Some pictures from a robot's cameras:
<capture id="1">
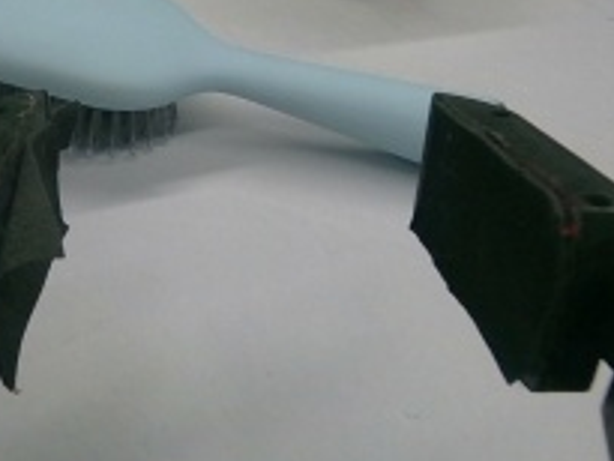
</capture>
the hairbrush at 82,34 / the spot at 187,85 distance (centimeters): 3.6
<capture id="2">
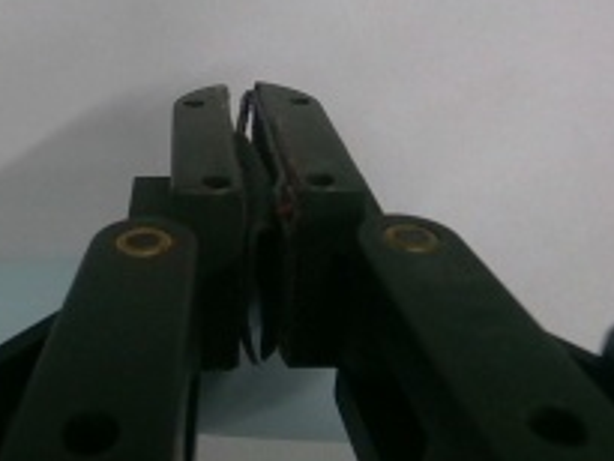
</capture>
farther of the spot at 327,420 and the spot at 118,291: spot at 327,420
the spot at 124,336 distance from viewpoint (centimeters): 6.0
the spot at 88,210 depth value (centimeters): 11.3
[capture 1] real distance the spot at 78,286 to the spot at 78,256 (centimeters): 1.1
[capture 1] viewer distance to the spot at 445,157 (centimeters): 10.7
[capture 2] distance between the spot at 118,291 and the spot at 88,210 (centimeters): 5.3
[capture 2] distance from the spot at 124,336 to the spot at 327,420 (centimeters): 7.3
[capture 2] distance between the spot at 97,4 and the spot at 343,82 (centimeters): 4.8
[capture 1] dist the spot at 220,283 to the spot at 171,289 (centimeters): 1.4
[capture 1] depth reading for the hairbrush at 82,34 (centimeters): 18.7
